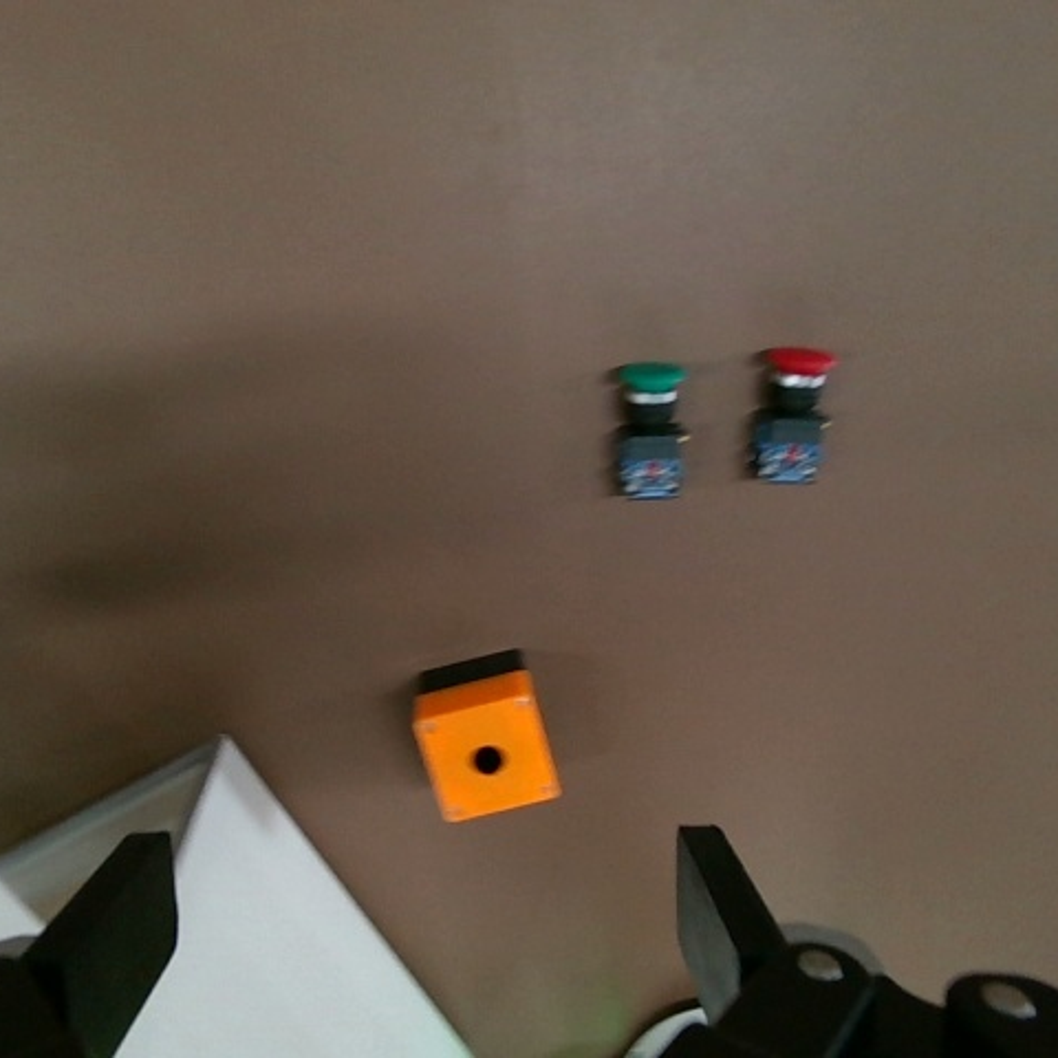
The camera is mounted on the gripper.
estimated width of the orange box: 0.075 m
